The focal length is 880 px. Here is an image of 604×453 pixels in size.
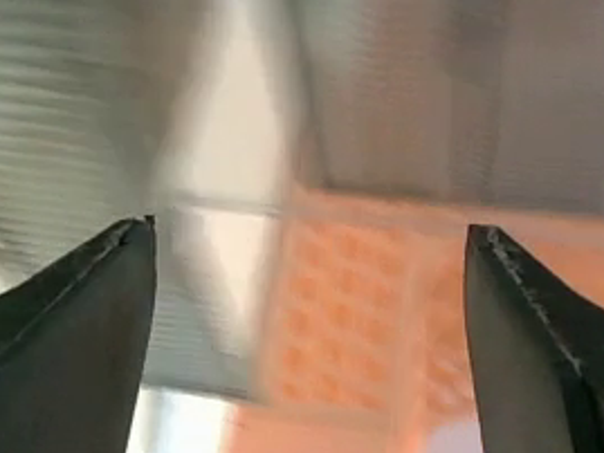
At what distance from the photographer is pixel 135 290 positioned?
5.44 inches

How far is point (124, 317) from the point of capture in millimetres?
132

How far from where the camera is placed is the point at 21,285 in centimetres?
11.3

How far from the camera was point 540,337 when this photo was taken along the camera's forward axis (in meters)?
0.094

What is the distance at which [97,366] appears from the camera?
0.391ft

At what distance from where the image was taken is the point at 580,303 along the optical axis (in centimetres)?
10.4

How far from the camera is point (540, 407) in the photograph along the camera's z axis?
0.299 feet
